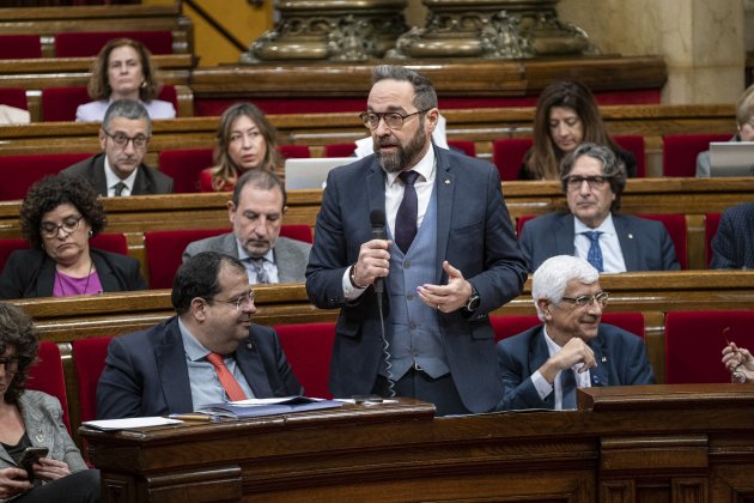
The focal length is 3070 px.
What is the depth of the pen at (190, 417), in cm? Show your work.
Opposite edges: (167, 417), (219, 418)
Real size parallel to the image plane ≈ 7.6 cm
Size in the image = sqrt((219 - 167)^2 + (418 - 417)^2) = 52 px
Distance from the camera = focal length * real size / size in the image = 3070 * 7.6 / 52 = 448.7 cm
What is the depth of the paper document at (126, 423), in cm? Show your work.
Opposite edges: (85, 426), (181, 420)
Real size parallel to the image plane ≈ 14.0 cm
Size in the image = sqrt((181 - 85)^2 + (426 - 420)^2) = 96 px
Distance from the camera = focal length * real size / size in the image = 3070 * 14.0 / 96 = 447.7 cm
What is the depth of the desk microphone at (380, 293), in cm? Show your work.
Opposite edges: (377, 209), (388, 397)
Real size parallel to the image plane ≈ 33.3 cm
Size in the image = sqrt((388 - 377)^2 + (397 - 209)^2) = 188 px
Distance from the camera = focal length * real size / size in the image = 3070 * 33.3 / 188 = 543.8 cm
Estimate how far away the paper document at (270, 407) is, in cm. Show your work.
Opposite edges: (204, 413), (341, 400)
Real size parallel to the image plane ≈ 20.8 cm
Size in the image = sqrt((341 - 204)^2 + (413 - 400)^2) = 138 px
Distance from the camera = focal length * real size / size in the image = 3070 * 20.8 / 138 = 462.7 cm
